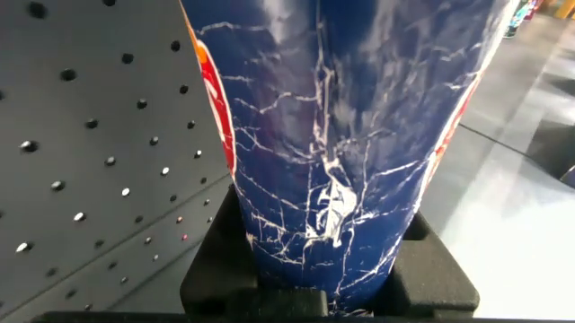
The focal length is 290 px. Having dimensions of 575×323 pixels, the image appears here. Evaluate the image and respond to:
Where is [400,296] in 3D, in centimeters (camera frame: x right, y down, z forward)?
(2.7, 3.0, 6.9)

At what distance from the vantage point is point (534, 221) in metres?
0.32

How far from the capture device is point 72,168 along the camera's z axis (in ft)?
0.45

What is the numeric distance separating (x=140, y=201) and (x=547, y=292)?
33.7 centimetres

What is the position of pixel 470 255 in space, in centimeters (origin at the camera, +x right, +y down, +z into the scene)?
(17.5, 8.3, 27.7)

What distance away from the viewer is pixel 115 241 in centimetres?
17.7

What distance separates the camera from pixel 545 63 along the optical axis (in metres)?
0.60

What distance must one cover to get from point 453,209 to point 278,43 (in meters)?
0.34

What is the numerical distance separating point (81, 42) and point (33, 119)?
3.5cm

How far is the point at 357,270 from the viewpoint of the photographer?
6.5 cm

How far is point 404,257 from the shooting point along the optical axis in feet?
0.25

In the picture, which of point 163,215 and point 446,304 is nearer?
point 446,304

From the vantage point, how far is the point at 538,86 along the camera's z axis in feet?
1.73

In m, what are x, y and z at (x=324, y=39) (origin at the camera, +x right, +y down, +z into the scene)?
(0.005, -0.016, 0.037)

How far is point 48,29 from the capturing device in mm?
106

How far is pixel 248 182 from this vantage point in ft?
0.19

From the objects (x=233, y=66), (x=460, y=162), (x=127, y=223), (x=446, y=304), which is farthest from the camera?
(x=460, y=162)

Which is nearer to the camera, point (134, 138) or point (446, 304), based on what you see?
point (446, 304)

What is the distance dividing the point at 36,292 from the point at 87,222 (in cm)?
4.2

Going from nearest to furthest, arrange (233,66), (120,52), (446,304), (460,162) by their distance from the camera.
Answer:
(233,66)
(446,304)
(120,52)
(460,162)

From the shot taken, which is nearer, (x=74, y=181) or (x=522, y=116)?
(x=74, y=181)

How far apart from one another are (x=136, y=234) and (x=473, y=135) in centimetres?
44.3

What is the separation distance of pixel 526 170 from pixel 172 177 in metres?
0.43
